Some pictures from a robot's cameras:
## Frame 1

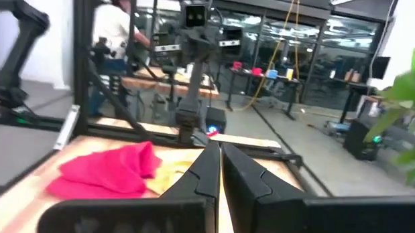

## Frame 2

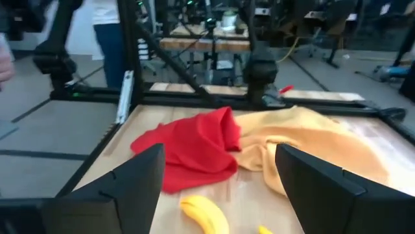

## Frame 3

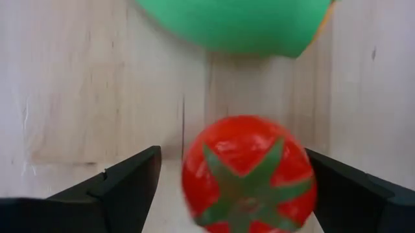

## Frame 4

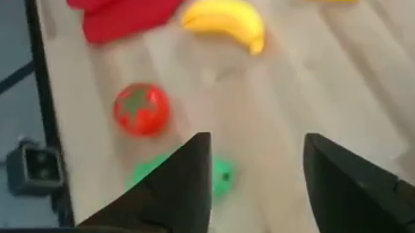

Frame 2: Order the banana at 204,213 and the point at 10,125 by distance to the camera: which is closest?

banana at 204,213

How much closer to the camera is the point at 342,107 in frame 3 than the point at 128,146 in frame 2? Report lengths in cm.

35.8

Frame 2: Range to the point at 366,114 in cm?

62.9

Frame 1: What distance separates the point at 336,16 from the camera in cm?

457.7

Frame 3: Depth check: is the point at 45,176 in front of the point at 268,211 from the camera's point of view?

no

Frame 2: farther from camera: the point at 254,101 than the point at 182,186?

yes

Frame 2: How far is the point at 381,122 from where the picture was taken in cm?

61.0

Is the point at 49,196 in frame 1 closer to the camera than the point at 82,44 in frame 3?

no

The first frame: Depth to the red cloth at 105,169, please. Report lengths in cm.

54.8

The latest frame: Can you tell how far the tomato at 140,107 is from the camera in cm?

35.1

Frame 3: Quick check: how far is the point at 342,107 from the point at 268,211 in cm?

8.2

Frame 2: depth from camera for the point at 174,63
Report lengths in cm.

60.1

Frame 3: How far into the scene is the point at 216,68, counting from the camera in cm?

11.3

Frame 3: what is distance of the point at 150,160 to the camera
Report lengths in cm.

9.1

